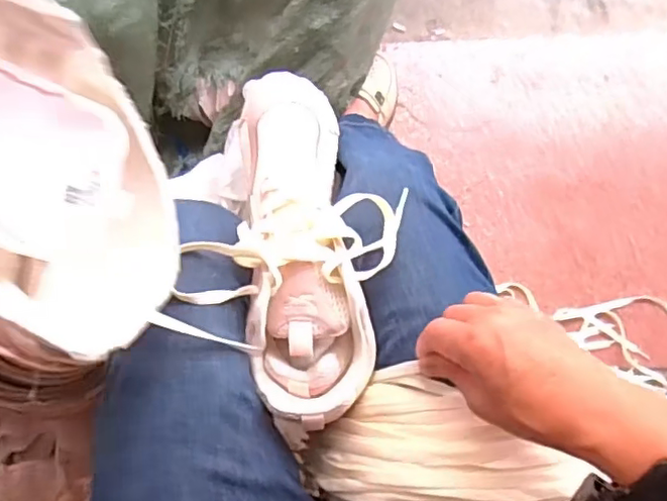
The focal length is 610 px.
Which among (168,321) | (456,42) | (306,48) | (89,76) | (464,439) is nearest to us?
(89,76)

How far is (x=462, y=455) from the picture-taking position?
39.0 cm

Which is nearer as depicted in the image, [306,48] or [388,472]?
[388,472]

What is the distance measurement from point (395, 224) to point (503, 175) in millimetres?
528

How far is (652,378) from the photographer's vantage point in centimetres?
87.1

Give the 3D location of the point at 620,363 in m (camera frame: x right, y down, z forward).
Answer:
(0.399, 0.157, 0.878)

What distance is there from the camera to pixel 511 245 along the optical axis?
90.3cm

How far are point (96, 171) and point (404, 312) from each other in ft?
0.747

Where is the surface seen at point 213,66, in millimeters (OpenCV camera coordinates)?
(-155, -237, 784)

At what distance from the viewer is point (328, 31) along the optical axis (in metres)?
0.717

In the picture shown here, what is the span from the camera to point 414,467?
15.61 inches

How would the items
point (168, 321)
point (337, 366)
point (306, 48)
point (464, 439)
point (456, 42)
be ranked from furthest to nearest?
point (456, 42)
point (306, 48)
point (337, 366)
point (464, 439)
point (168, 321)

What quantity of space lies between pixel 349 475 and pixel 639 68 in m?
0.827

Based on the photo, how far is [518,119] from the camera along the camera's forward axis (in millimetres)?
941

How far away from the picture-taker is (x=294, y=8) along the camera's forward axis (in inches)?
27.30

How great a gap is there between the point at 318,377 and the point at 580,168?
66.5 cm

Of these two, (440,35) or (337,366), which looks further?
(440,35)

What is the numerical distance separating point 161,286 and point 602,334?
2.357 ft

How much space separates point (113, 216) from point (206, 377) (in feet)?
0.417

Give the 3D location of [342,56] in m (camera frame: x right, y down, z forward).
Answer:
(0.011, -0.239, 0.755)

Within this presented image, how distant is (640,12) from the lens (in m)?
0.989

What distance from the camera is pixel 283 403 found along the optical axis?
1.376 feet

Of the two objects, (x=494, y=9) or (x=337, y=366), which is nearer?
(x=337, y=366)
